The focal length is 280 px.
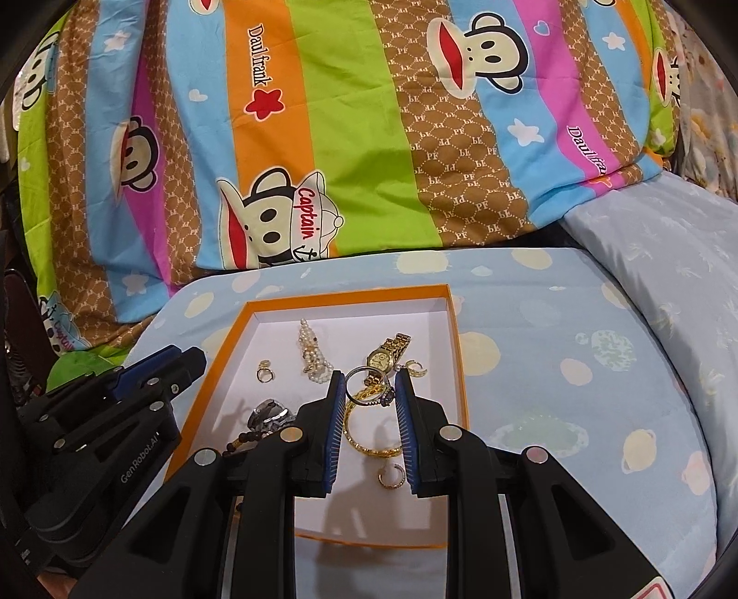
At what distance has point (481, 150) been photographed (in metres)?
0.36

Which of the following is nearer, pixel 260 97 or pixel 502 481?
pixel 502 481

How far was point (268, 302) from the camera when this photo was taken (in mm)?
283

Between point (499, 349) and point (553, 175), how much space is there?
0.31m

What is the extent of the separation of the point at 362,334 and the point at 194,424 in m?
0.17

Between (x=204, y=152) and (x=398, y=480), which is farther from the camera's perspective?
(x=204, y=152)

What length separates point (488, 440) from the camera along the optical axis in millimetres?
166

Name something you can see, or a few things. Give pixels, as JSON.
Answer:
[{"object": "small gold ring", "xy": [265, 371]}, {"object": "dark stone", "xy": [387, 397]}, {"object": "pale blue pillow", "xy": [669, 277]}]

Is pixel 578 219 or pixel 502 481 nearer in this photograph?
pixel 502 481

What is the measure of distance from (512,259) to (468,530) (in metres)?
0.32

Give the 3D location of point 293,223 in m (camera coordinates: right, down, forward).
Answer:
(-0.122, -0.135, 0.423)

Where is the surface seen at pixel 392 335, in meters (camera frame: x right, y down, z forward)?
(0.019, 0.023, 0.253)

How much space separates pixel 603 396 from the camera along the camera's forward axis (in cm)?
16.0

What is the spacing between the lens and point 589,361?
0.609 feet

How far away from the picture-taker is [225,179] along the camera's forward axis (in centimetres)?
38.0

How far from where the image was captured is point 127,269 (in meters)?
0.44

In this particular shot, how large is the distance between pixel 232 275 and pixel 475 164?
1.331 ft

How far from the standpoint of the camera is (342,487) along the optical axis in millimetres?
162
